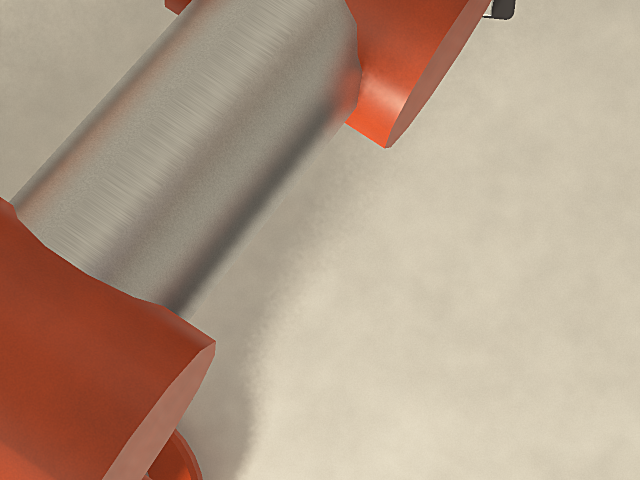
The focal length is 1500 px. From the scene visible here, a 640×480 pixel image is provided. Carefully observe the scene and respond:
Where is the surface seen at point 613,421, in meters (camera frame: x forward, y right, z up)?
(1.024, 0.200, -0.124)

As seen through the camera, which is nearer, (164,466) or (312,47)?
(312,47)

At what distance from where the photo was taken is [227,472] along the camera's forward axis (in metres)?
1.029

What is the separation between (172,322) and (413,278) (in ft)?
1.682

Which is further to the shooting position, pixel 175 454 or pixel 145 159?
pixel 175 454

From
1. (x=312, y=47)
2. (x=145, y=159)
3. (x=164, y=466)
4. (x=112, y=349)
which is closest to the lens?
(x=112, y=349)

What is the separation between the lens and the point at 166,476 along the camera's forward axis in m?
0.995

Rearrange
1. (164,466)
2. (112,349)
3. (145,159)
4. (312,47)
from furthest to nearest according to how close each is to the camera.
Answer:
(164,466), (312,47), (145,159), (112,349)

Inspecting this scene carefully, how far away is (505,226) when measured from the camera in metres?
1.042

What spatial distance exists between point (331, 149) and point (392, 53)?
43.9 cm

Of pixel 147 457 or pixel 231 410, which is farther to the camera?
pixel 231 410

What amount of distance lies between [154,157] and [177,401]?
9.1 cm

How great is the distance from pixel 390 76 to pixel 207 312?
0.454 metres

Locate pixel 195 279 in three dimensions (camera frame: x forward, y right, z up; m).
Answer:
(0.565, -0.047, -0.015)

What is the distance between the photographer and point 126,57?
1065 mm

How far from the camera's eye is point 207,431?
40.65 inches

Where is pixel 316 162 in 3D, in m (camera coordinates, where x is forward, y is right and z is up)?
(1.052, -0.002, 0.054)

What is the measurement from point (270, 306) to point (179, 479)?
135 millimetres

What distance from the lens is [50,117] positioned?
106.2cm

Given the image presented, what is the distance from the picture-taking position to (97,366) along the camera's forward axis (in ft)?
1.662

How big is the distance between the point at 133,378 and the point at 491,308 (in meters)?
0.558

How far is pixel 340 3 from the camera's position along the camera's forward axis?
61.2cm

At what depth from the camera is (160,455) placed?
997 millimetres
